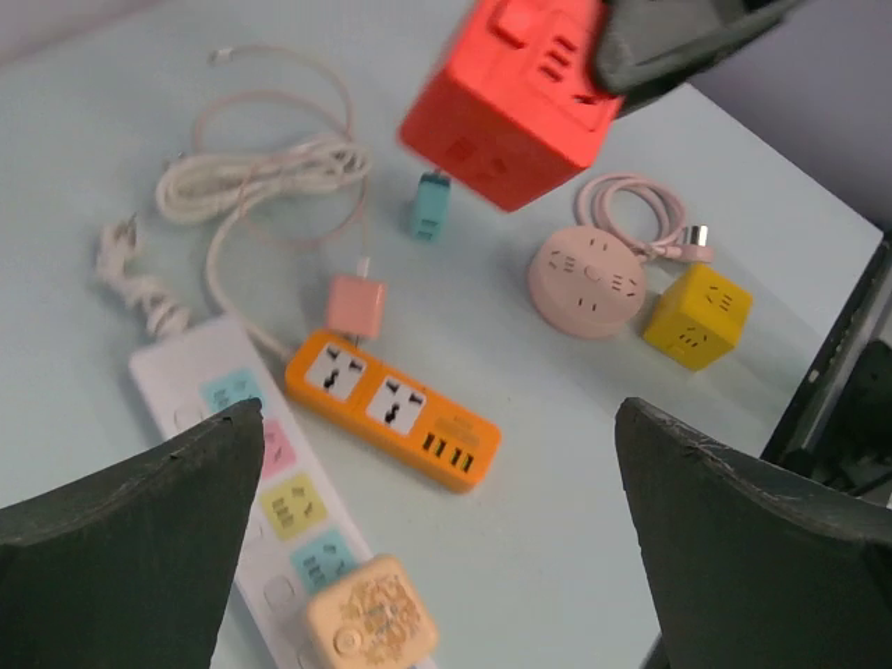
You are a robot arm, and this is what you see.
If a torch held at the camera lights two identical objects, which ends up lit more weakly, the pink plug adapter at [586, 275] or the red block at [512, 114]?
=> The pink plug adapter
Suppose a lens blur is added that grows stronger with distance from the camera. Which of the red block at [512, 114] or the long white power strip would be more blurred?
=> The long white power strip
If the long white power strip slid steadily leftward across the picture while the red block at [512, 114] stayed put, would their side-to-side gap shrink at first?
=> No
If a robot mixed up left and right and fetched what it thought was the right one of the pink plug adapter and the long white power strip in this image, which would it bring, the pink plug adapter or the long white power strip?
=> The long white power strip
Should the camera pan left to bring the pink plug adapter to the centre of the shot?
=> No
